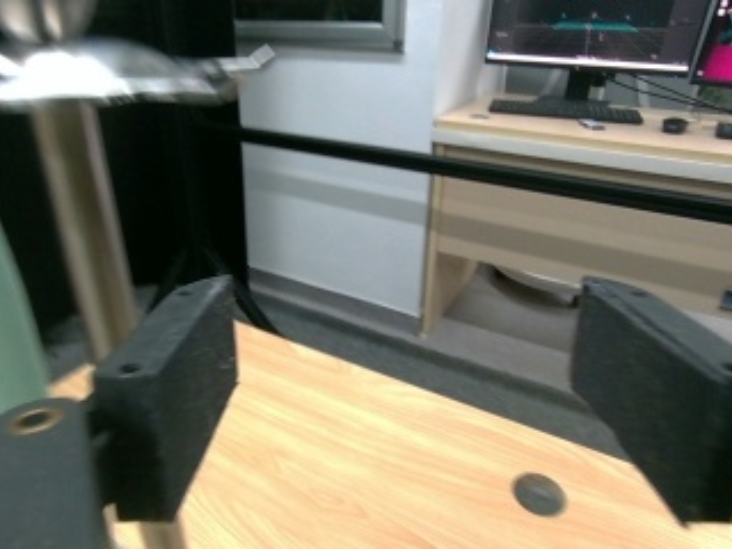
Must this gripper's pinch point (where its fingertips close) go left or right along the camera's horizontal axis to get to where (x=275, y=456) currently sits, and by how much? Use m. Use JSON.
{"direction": "left", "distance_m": 0.101}

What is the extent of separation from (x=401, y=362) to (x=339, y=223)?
0.512 m

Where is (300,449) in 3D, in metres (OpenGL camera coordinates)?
(-0.068, -0.184, -0.521)

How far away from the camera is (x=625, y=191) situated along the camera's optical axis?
0.970 metres

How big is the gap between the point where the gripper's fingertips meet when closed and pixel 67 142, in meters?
0.110

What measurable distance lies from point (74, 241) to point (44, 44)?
0.192ft

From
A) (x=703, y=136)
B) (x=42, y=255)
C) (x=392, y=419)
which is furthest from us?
(x=42, y=255)

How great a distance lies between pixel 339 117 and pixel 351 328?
0.724m

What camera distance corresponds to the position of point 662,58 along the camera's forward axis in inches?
56.43

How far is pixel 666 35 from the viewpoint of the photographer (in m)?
1.405

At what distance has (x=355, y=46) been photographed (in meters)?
1.431

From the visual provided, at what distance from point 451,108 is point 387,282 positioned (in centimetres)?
59.9

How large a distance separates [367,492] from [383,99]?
4.004 feet

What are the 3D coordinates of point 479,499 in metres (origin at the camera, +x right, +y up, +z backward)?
(0.108, -0.214, -0.472)

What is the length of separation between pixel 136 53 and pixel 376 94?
140.2 centimetres

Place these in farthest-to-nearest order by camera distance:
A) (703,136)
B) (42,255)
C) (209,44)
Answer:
(42,255) → (209,44) → (703,136)

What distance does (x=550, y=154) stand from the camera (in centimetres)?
129.3

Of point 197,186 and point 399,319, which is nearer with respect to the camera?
point 197,186

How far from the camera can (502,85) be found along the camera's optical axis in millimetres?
1975

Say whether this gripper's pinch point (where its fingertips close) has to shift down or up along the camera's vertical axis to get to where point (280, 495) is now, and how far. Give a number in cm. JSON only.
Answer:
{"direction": "down", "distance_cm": 20.4}

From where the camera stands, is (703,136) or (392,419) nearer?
(392,419)

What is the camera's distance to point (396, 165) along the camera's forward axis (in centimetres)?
114.4

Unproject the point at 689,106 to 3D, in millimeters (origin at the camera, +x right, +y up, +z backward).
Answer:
(1108, 576, -1695)

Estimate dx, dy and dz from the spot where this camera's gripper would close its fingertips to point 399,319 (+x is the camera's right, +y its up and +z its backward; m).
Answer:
(0.109, -0.151, -1.643)

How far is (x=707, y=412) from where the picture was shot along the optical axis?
0.066 meters

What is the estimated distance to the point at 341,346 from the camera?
1.702 metres
